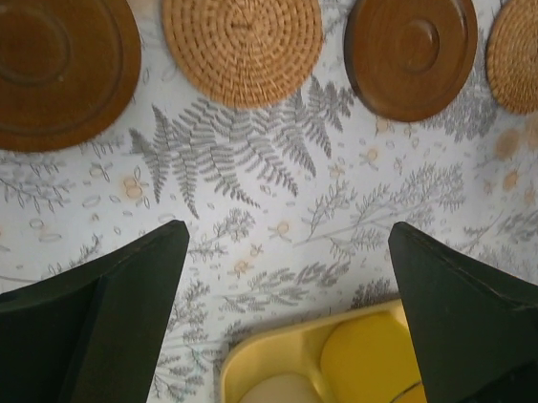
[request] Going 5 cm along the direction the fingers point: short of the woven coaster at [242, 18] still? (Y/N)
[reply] Y.
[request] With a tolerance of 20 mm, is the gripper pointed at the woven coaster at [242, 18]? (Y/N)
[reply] N.
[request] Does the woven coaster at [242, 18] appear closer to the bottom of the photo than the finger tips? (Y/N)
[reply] N.
